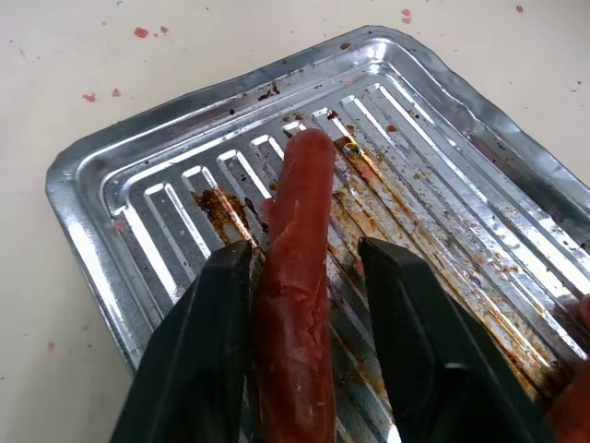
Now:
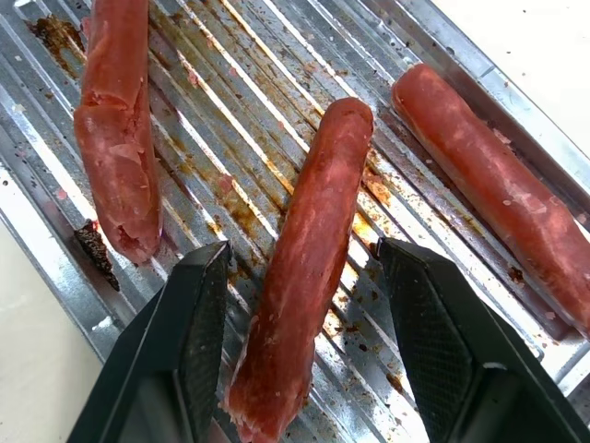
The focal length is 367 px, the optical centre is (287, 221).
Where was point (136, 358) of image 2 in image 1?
on the gripper
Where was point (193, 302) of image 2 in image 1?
on the gripper
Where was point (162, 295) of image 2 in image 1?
on the gripper
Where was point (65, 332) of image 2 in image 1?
out of view
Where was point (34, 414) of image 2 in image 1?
out of view
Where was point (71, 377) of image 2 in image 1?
out of view
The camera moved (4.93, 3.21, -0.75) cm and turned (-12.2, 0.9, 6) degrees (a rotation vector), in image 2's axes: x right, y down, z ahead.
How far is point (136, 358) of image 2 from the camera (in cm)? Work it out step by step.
In image 1: it moves with the camera, so can't triangulate
Depth by eye ≈ 6.1 cm
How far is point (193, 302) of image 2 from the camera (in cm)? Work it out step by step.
In image 1: it moves with the camera, so can't triangulate
Depth by eye ≈ 7.0 cm
